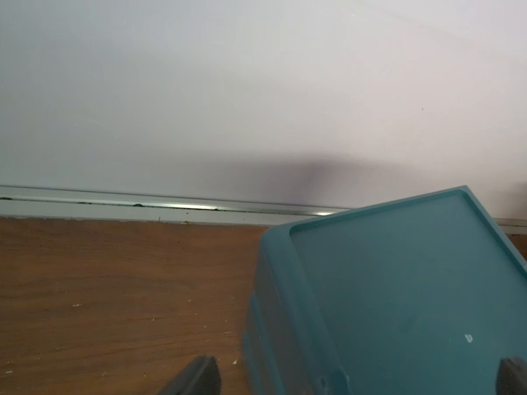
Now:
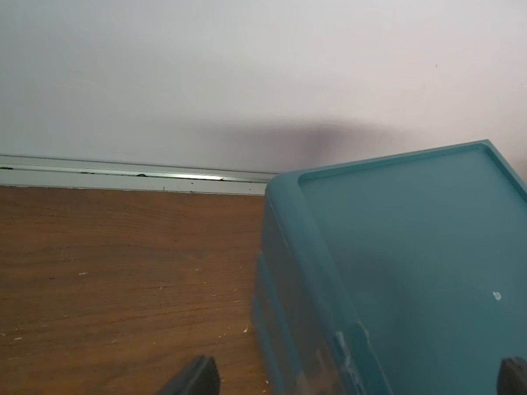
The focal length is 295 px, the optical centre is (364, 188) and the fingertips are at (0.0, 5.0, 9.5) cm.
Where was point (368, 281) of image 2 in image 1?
[351, 328]
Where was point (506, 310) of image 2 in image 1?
[477, 353]
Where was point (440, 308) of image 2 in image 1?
[416, 352]
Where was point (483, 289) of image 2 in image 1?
[456, 331]
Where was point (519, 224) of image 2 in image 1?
[492, 268]
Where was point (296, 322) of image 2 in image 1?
[284, 362]
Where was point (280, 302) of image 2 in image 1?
[270, 342]
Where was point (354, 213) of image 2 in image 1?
[340, 261]
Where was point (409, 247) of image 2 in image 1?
[390, 293]
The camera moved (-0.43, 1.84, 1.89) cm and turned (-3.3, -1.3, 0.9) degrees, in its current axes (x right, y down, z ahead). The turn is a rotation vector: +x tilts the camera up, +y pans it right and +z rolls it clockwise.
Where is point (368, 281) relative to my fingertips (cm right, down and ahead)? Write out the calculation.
Same point in image 1: (351, 328)
Lens distortion: small, but non-square pixels can throw off triangulation
Depth ≈ 14.0 cm
Right of the camera ≈ 0.2 cm
Down from the camera ≈ 4.1 cm
From the fingertips = (right, down, depth) − fingertips = (0.2, 4.1, 14.0) − (0.0, 5.0, 9.5) = (0.2, -0.9, 4.5) cm
If I closed now, would that point be between the fingertips? no
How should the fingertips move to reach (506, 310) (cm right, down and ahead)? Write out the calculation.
Same point in image 1: (477, 353)
Lens distortion: small
With the camera's turn undone = (477, 353) rotated by (3.3, 1.3, -0.9) degrees = (484, 331)
Disparity in x = 484 − 506 = -22 px
Pixels from centre = 484 − 364 = 120 px
Depth = (focal length × move right − pixels from centre × move ahead) / disparity = (295 × (-0.43) − 120 × 1.89) / (-22) = (-126.85 − 226.8) / (-22) = -353.65 / (-22) = 16.1 cm
Right of the camera ≈ 7.8 cm
Down from the camera ≈ 6.2 cm
From the fingertips = (right, down, depth) − fingertips = (7.8, 6.2, 16.1) − (0.0, 5.0, 9.5) = (7.8, 1.2, 6.6) cm
If I closed now, would that point be between the fingertips? no
